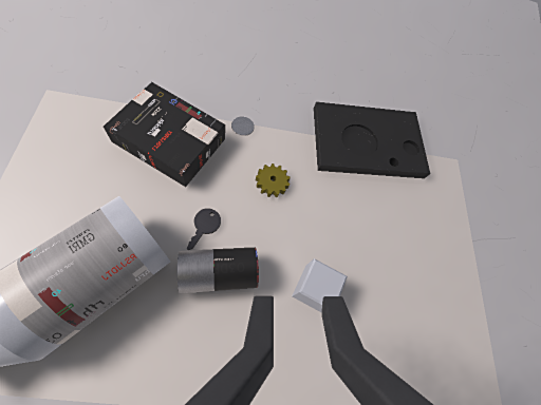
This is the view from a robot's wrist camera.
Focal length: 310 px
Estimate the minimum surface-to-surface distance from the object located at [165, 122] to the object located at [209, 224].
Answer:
2.8 cm
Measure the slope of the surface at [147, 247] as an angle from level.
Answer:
42°
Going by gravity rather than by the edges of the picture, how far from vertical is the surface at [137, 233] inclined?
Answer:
69°
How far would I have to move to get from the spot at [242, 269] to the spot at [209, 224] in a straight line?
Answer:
6.1 cm
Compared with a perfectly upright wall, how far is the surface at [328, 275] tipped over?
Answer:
90°
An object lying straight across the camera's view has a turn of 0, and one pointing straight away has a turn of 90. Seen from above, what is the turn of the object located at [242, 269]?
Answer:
5°
